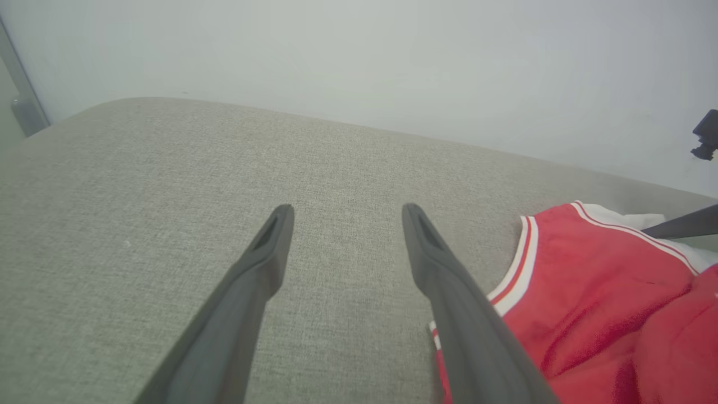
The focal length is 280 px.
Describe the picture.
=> A gripper's two grey fingers reach over a grey surface with a red and white garment lying on the right, in front of a pale wall.
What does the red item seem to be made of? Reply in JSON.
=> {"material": "fabric"}
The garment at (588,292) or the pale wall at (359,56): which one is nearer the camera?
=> the garment
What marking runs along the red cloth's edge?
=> White trim with a red stripe
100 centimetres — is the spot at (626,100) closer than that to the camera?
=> yes
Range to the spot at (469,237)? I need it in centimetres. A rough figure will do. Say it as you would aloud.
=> twenty-two centimetres
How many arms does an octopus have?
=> An octopus has eight arms.
